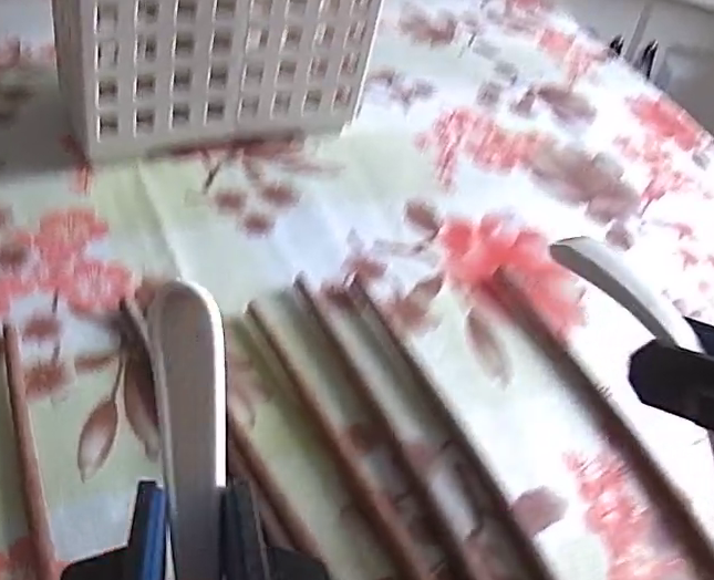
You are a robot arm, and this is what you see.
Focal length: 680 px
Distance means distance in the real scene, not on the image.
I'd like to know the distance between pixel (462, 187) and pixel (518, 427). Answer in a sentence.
As the crow flies, pixel (462, 187) to pixel (518, 427) is 0.144 meters.
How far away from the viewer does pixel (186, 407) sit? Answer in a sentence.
From the lens, pixel (186, 407) is about 0.109 meters away.
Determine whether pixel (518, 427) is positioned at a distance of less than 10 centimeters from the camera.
No.
